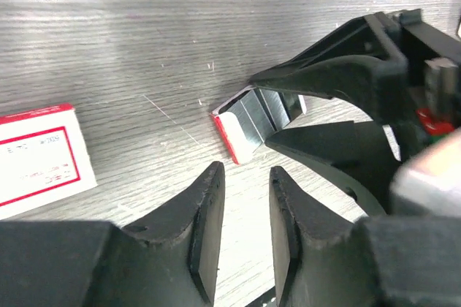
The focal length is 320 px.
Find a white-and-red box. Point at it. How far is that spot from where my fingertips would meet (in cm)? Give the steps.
Where the fingertips would meet: at (244, 171), depth ≈ 14.9 cm
White-and-red box: at (16, 161), depth ≈ 12.8 cm
Ahead = object depth - fingertip depth = 12.8 - 14.9 = -2.1 cm
Right of the fingertips ≈ -9.3 cm
Down from the fingertips ≈ -0.7 cm
Straight-line distance = √(ahead² + right² + down²) = √((-2.1)² + (-9.3)² + (-0.7)²) = 9.6 cm
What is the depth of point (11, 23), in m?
0.127
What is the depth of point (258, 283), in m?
0.262
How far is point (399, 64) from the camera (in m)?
0.110
